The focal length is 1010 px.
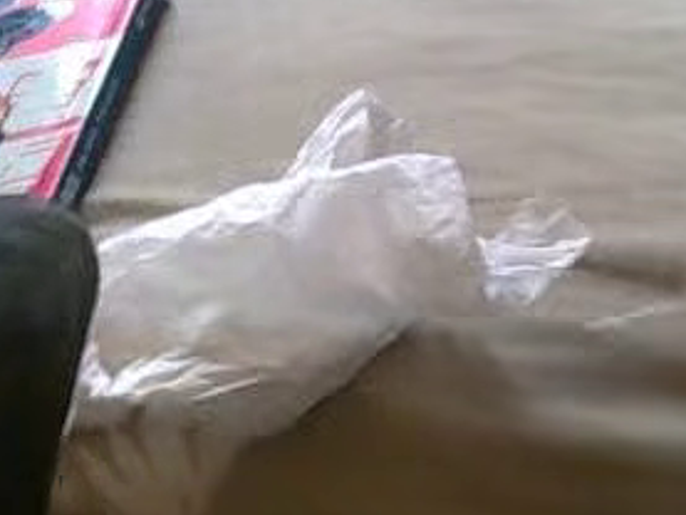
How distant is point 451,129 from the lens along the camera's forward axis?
13.45 inches

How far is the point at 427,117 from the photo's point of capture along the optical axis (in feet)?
1.136

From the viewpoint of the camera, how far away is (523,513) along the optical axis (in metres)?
0.266

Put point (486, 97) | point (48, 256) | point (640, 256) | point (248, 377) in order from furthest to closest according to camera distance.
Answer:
point (486, 97), point (640, 256), point (248, 377), point (48, 256)

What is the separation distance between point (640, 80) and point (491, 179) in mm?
80

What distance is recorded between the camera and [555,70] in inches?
14.32

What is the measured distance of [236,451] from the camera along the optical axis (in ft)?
0.858

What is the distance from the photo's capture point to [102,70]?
34.9 centimetres

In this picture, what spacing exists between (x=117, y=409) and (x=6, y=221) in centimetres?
16.8

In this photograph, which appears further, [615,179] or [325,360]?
[615,179]

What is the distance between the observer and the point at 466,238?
0.240 meters

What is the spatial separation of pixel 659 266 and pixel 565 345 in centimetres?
4.4

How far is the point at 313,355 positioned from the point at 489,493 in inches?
2.47

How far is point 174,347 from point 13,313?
0.576 feet

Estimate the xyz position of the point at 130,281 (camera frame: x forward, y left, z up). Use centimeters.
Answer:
(26.1, 5.4, -0.6)

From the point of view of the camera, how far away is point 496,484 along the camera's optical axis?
26.6 centimetres

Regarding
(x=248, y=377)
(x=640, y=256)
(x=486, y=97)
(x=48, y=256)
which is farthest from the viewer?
(x=486, y=97)

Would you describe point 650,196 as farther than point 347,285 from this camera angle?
Yes

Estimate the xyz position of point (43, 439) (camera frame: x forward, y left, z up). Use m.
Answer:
(0.085, 0.025, -0.015)

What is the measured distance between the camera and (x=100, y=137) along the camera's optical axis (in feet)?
1.101

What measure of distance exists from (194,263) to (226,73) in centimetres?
12.8

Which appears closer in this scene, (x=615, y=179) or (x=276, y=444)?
(x=276, y=444)

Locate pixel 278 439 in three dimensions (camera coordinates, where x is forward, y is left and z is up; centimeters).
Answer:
(26.4, 1.6, -4.8)
